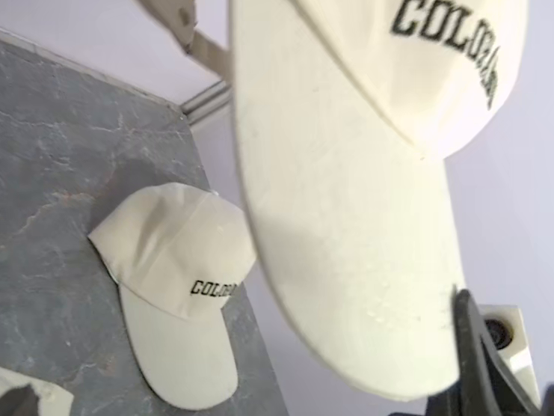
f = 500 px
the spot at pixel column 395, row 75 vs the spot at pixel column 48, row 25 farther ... The spot at pixel column 48, row 25.
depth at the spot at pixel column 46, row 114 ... 0.49 m.
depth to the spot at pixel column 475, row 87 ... 0.17 m.
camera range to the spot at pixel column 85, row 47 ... 0.58 m.
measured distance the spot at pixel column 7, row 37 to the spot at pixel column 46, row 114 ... 0.08 m.
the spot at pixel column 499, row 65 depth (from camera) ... 0.17 m.
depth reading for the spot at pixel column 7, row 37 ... 0.48 m.
